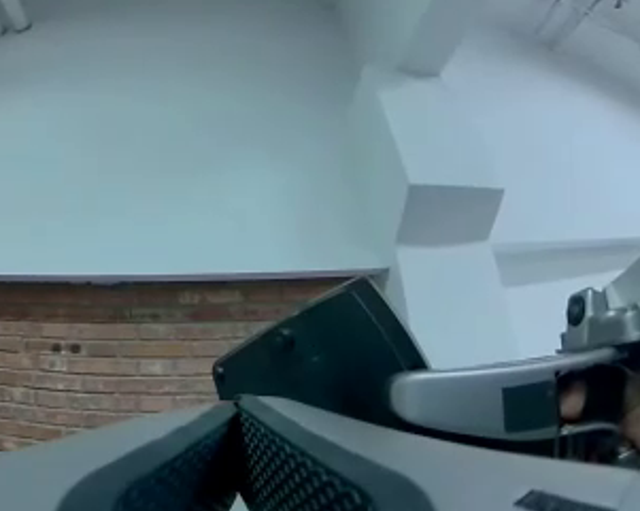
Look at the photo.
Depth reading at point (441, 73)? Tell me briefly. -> The depth of point (441, 73) is 1197mm.
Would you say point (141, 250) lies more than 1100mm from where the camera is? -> No
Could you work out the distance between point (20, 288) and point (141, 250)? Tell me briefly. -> The 3D distance between point (20, 288) and point (141, 250) comes to 514mm.
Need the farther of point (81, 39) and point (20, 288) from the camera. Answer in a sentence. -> In terms of distance to the camera, between point (81, 39) and point (20, 288) the larger belongs to point (81, 39).
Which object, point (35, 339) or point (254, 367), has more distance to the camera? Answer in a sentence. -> Of point (35, 339) and point (254, 367), the camera is farther from point (35, 339).
